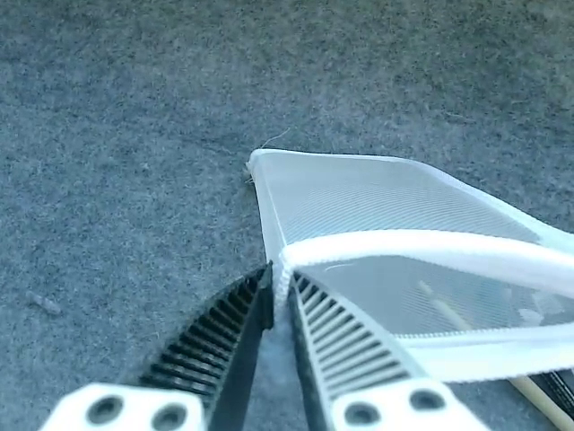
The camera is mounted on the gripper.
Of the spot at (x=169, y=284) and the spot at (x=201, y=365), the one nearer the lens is the spot at (x=201, y=365).
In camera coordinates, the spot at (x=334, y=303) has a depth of 11.3 cm.
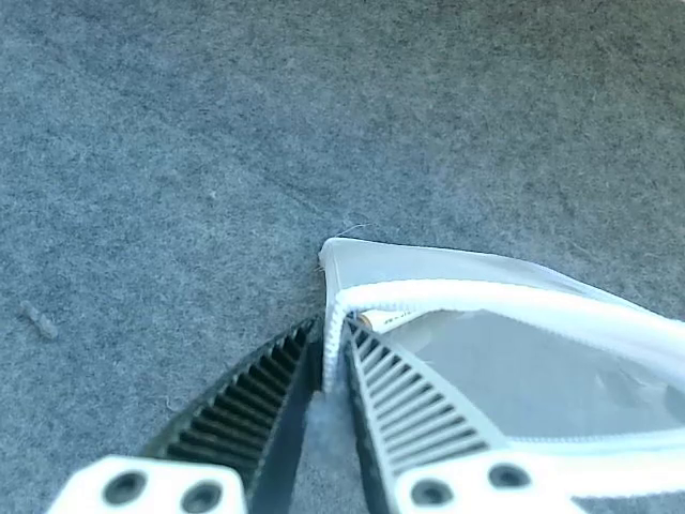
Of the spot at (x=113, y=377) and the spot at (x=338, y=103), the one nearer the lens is the spot at (x=113, y=377).
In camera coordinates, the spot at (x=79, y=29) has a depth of 32.4 cm.
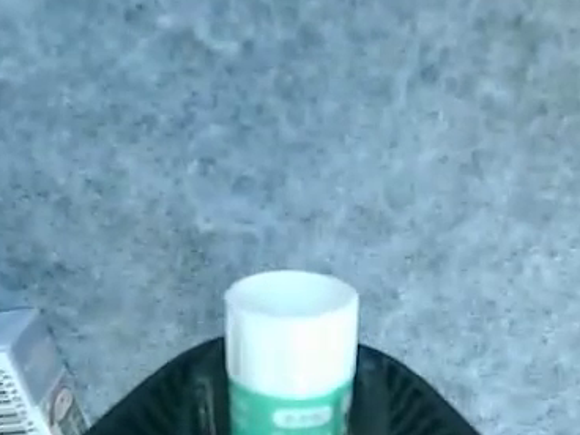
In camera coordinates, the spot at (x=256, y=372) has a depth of 11.0 cm.
